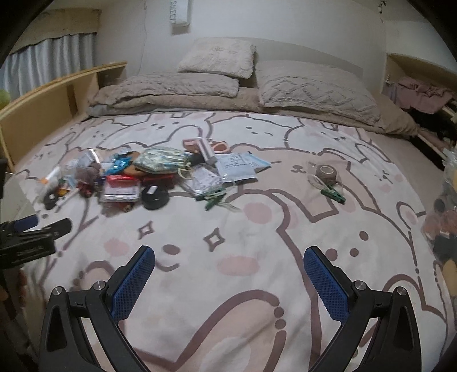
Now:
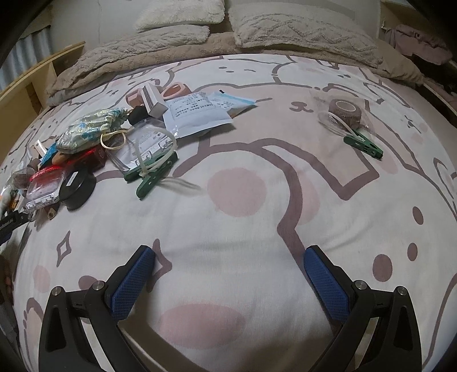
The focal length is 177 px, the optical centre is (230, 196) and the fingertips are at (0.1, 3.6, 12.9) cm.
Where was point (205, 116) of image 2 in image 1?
[242, 171]
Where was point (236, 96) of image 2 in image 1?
[259, 158]
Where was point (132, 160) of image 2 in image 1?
[198, 189]
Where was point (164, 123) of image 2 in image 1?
[217, 170]
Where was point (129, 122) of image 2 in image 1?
[191, 163]
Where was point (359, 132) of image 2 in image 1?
[333, 187]
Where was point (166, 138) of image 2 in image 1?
[219, 180]
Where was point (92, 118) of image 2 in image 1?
[169, 154]
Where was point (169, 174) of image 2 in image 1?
[222, 200]
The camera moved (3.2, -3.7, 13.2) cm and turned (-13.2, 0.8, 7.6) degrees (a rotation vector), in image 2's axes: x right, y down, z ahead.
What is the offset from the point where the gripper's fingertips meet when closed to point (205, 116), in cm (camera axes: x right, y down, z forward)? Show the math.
In image 1: (242, 171)
Lens distortion: small
Without the rotation = (242, 171) rotated by (13.2, -0.8, -7.6) degrees = (234, 126)
Disparity in x = 234 - 205 = 29 px
Pixels from centre = 234 - 230 = 4 px
Depth = (focal length · move right - pixels from centre · move ahead) / disparity = (177 · 3.2 - 4 · 13.2) / 29 = (566.4 - 52.8) / 29 = 513.6 / 29 = 17.7 cm
Right of the camera ≈ -2.7 cm
Down from the camera ≈ -8.7 cm
Offset = (right, down, depth) - fingertips = (-2.7, -8.7, 17.7) - (0.1, 3.6, 12.9) = (-2.8, -12.3, 4.8) cm
If I closed now, would that point be between the fingertips? no
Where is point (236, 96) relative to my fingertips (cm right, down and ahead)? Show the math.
In image 1: (259, 158)
Lens distortion: large, but it mostly cancels out here
Without the rotation = (259, 158) rotated by (13.2, -0.8, -7.6) degrees = (250, 109)
Disparity in x = 250 - 236 = 14 px
Pixels from centre = 250 - 230 = 20 px
Depth = (focal length · move right - pixels from centre · move ahead) / disparity = (177 · 3.2 - 20 · 13.2) / 14 = (566.4 - 264) / 14 = 302.4 / 14 = 21.6 cm
Right of the camera ≈ 0.9 cm
Down from the camera ≈ -13.8 cm
Offset = (right, down, depth) - fingertips = (0.9, -13.8, 21.6) - (0.1, 3.6, 12.9) = (0.8, -17.4, 8.7) cm
If I closed now, would that point be between the fingertips? no
